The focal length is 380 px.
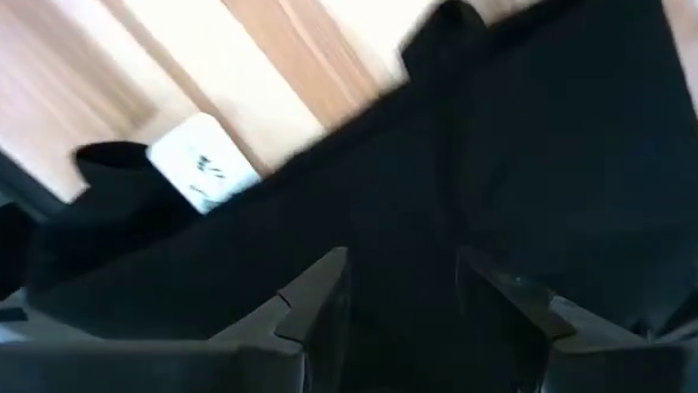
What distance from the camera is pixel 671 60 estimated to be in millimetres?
170

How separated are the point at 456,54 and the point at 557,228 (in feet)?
0.356

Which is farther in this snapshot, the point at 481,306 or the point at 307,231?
the point at 307,231

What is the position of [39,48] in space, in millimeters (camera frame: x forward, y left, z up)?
(182, 144, 68)

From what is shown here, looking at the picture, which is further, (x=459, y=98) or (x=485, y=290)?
(x=459, y=98)

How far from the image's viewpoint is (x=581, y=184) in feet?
0.635

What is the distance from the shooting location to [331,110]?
0.194 meters

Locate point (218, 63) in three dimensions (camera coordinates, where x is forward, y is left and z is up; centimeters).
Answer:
(18.3, 6.2, 6.3)

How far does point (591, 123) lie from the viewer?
7.16 inches

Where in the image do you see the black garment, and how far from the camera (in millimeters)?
(500, 150), 191 millimeters

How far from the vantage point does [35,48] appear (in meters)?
0.182

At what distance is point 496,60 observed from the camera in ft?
0.581

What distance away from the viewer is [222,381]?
0.035 m

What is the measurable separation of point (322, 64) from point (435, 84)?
2.19 inches

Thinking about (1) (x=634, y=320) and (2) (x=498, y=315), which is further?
(1) (x=634, y=320)

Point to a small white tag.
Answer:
(201, 162)

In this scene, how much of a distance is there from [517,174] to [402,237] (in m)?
0.069

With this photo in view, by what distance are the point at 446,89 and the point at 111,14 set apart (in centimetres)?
15.7

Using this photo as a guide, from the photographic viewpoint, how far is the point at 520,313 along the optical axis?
66mm
